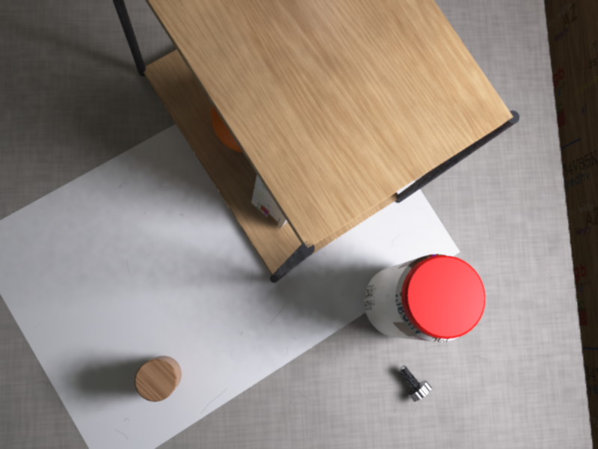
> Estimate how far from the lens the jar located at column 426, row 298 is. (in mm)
Looks like 518 millimeters.
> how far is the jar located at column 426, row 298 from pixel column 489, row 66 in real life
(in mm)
Best guess: 333 millimeters.
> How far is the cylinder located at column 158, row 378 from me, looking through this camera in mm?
I'd estimate 571 millimeters.
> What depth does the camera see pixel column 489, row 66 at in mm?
Looks like 722 millimeters.
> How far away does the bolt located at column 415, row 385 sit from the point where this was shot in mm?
Roughly 643 millimeters from the viewpoint.
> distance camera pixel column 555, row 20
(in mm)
The camera is 887 millimeters from pixel column 555, row 20.
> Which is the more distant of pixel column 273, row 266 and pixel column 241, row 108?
Pixel column 273, row 266, I'd say.
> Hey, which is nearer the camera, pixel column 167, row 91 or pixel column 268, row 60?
Pixel column 268, row 60, I think.
